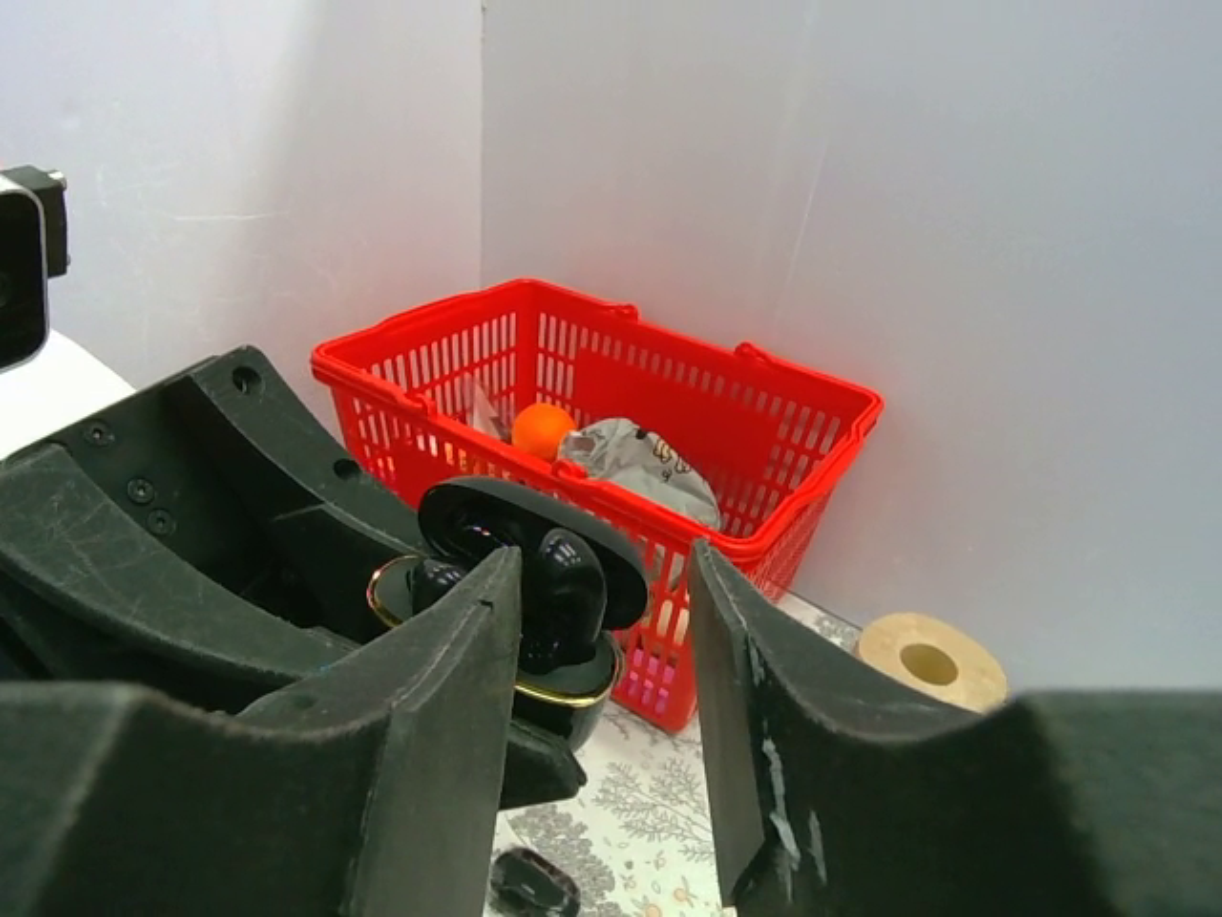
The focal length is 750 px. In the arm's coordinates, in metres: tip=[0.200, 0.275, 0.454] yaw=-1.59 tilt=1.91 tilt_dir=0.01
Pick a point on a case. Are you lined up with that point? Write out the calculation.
Case: at (573, 669)
Where the gripper would land if lowered straight down: (604, 568)
Gap right in the picture ≈ -0.005 m
Gap up in the picture ≈ -0.011 m
Picture right, in the arm's axes = (cos(yaw), sin(yaw)) = (cos(-1.59), sin(-1.59)) = (-0.019, -1.000)
Picture up, in the arm's axes = (-sin(yaw), cos(yaw)) = (1.000, -0.019)
Move = gap right * picture right + gap up * picture up = -0.005 * (-0.019, -1.000) + (-0.011) * (1.000, -0.019) = (-0.011, 0.005) m
New position = tip + move = (0.200, 0.275) + (-0.011, 0.005) = (0.189, 0.280) m
Distance to move = sqrt((-0.011)^2 + 0.005^2) = 0.012 m
Lined up (within 0.02 m)? 0.012 < 0.02, so yes
